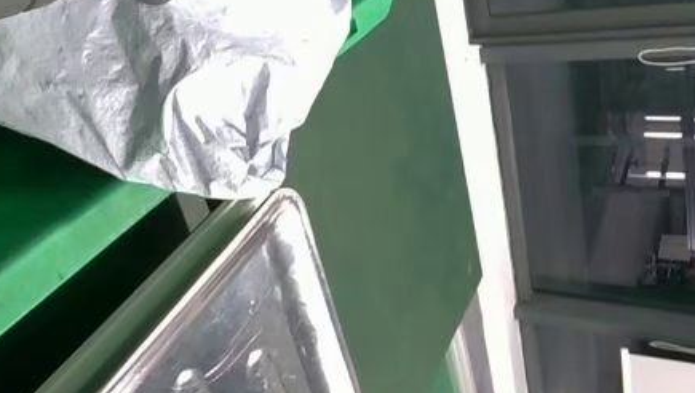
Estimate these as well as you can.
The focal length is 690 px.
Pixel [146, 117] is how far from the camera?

7.2 inches

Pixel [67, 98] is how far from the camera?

7.0 inches

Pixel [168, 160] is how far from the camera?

7.3 inches

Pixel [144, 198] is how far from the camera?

7.9 inches

